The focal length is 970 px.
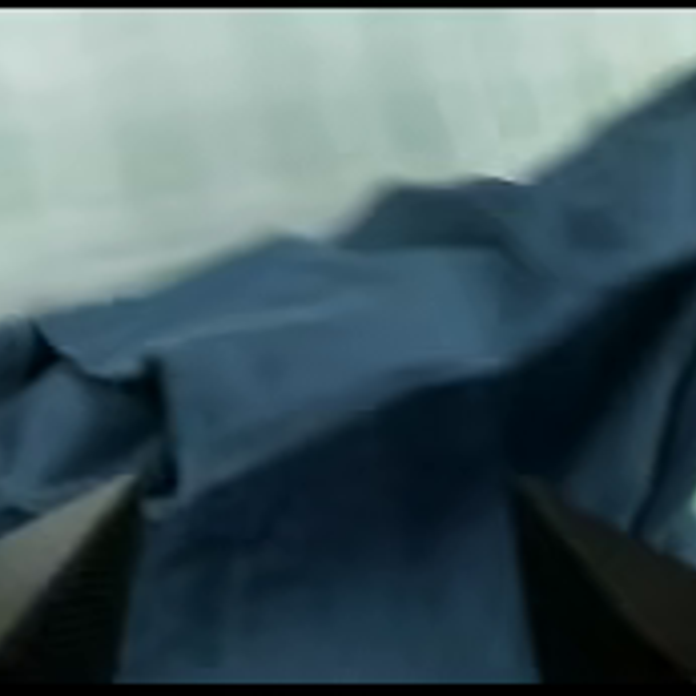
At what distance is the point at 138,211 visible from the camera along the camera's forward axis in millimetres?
427

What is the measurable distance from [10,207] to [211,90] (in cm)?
11.5

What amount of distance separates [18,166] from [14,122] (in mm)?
19

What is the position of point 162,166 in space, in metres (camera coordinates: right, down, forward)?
(-0.084, -0.082, 0.437)

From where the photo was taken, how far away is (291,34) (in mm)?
487

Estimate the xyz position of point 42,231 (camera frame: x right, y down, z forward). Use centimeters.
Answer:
(-12.7, -4.9, 40.1)

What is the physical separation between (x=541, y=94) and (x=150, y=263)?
0.941ft

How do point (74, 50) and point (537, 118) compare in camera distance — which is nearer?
point (74, 50)

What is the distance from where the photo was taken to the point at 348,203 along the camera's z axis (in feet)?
1.613

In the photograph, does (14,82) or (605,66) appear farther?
(605,66)

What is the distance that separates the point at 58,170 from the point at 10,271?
0.049m

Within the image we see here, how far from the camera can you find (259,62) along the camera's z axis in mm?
474

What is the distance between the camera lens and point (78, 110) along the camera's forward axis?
416 millimetres

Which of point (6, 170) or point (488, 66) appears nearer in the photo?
point (6, 170)

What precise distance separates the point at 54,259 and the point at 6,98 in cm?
6.9

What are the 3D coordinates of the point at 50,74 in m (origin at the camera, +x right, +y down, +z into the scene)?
(-0.127, -0.116, 0.411)

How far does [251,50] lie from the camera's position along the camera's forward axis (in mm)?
472

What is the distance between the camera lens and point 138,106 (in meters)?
0.433

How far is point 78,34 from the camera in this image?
42.2cm

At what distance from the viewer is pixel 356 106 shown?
0.509m

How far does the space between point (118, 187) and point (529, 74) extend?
283 millimetres
